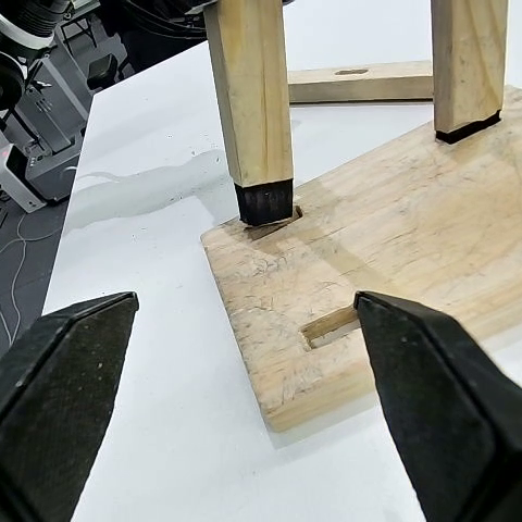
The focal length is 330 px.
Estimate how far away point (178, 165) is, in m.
0.36
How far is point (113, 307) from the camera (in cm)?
8.7
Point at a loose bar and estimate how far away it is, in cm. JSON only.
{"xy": [360, 82], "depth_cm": 29.8}
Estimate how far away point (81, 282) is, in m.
0.29
